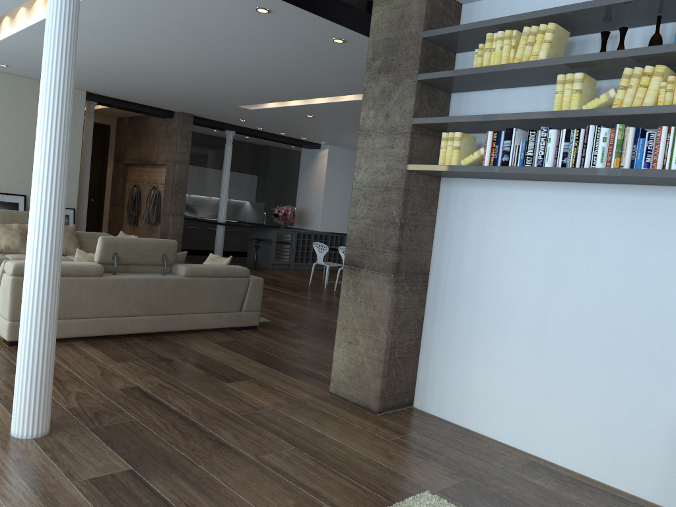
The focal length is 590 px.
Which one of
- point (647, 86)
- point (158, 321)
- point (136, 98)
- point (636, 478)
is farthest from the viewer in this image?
point (136, 98)

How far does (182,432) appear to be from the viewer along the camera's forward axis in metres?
3.48

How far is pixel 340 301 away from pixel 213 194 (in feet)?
36.5

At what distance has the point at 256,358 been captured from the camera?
17.5ft

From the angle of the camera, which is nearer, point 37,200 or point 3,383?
point 37,200

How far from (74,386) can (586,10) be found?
3994mm

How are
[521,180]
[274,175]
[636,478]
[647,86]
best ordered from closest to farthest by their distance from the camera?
[647,86] < [636,478] < [521,180] < [274,175]

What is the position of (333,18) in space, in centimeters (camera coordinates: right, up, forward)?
(-3, 183, 456)

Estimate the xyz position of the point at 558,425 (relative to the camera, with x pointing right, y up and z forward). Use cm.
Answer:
(137, -106, 362)

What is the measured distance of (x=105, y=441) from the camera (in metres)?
3.22

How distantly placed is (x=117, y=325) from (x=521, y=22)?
13.8 ft

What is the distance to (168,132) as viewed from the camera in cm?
1151

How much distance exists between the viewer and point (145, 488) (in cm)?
276

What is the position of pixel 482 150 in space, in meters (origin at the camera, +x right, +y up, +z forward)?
(0.91, 0.65, 3.70)

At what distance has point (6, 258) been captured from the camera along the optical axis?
743 centimetres

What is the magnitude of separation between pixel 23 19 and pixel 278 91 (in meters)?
3.17

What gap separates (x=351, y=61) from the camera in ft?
20.2

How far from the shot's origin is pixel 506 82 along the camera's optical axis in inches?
150

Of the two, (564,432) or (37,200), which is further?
(564,432)

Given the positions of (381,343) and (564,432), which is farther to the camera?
(381,343)

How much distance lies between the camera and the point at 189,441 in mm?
3357

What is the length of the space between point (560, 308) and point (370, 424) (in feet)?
4.78

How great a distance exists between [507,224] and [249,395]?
2.20 metres
